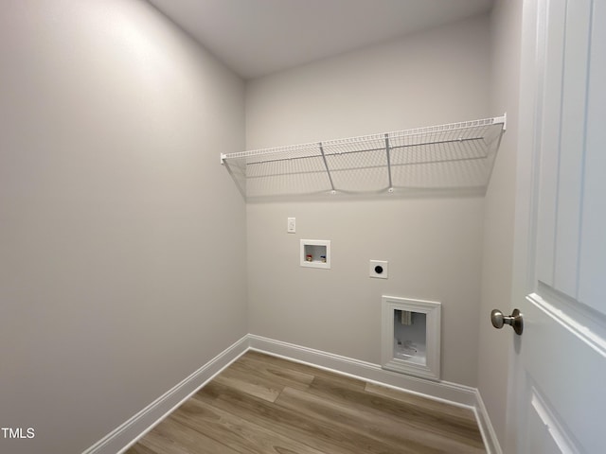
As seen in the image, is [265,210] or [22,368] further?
[265,210]

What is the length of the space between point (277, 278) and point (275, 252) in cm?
23

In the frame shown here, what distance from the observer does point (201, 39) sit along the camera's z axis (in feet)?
5.35

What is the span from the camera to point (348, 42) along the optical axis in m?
1.62

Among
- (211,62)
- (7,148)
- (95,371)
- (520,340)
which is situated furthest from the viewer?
(211,62)

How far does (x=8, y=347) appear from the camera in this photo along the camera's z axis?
2.97 ft

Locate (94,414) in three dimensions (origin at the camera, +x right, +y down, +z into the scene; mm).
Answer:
(-1007, 907, 1151)

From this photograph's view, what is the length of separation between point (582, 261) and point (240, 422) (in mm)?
1722

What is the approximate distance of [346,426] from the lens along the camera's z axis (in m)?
1.39

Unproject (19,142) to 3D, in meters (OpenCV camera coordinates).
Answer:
(-1.09, -0.33, 0.92)

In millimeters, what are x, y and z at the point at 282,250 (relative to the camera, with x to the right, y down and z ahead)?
(-172, 196, 2012)

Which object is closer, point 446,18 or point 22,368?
point 22,368

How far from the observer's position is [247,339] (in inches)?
85.9

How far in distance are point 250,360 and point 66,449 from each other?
114 centimetres

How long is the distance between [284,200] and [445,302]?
135 cm

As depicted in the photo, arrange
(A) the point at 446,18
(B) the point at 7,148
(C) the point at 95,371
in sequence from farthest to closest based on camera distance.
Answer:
1. (A) the point at 446,18
2. (C) the point at 95,371
3. (B) the point at 7,148

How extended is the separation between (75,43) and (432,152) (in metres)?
1.92

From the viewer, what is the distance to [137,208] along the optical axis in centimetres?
132

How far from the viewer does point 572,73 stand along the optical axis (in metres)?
0.46

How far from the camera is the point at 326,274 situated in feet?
6.14

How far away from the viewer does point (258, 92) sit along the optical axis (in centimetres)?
204

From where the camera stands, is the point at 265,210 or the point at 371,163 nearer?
the point at 371,163

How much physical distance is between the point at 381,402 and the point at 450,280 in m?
0.91
